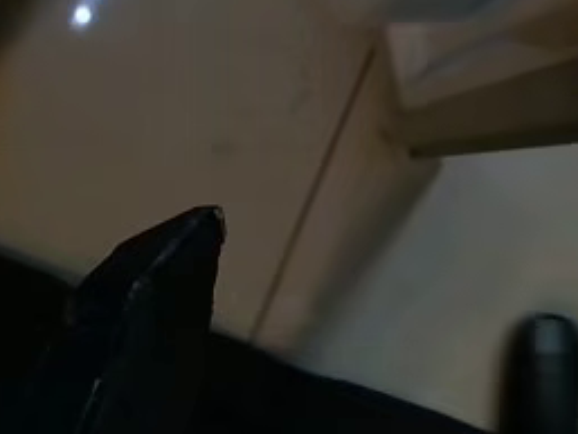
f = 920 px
1. From the camera's point of view, which is nearer: the surface at (205,291) or the surface at (333,136)?
surface at (205,291)
2. From the camera's point of view, which is nearer: the surface at (444,345) or the surface at (165,385)?
surface at (165,385)
3. the depth at the surface at (349,95)? I need it in cm. Round it.
71
4. What's the z-distance of the surface at (374,165) from the camera? I need it in cm. Round it.
71
